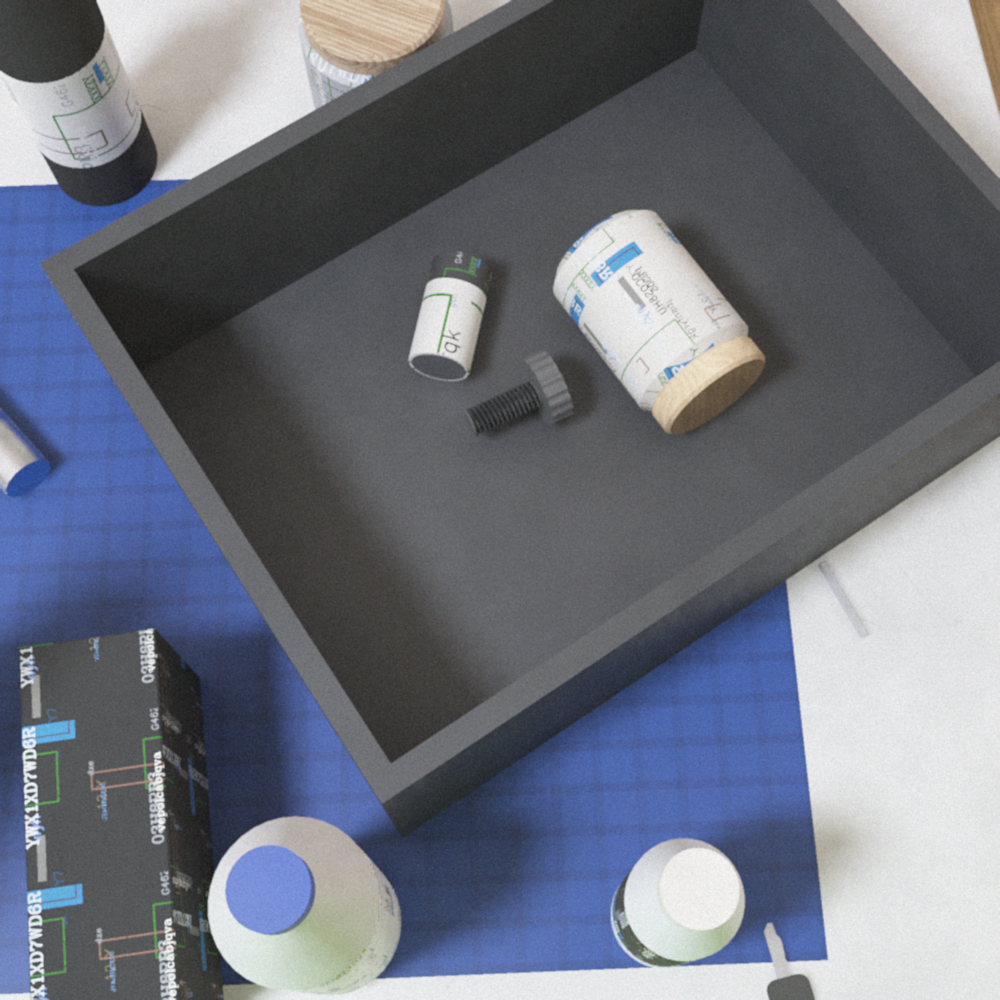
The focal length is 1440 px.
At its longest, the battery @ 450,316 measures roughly 0.07m.
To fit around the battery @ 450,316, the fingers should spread 0.03m.
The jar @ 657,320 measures 0.07m across.
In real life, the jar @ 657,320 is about 0.12m long.
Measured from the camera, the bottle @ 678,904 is 0.55m away.
